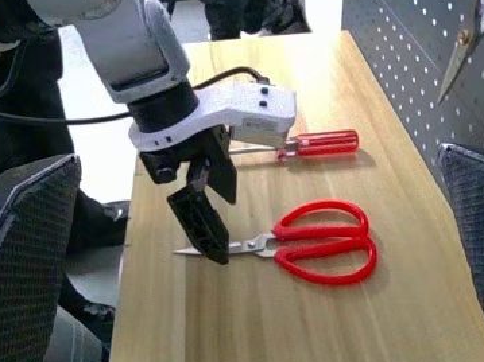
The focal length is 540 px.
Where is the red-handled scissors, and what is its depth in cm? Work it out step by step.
Position in the image: (347, 240)
Edges: (257, 235), (375, 246)
Size in pixels = sqrt((375 - 257)**2 + (246 - 235)**2) = 119 px
Actual size ~ 9.7 cm
Distance from the camera = focal length * actual size / size in pixels = 540 * 9.7 / 119 = 44.0 cm
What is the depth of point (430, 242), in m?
0.431
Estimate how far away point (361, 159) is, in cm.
52.4
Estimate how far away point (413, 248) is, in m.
0.428
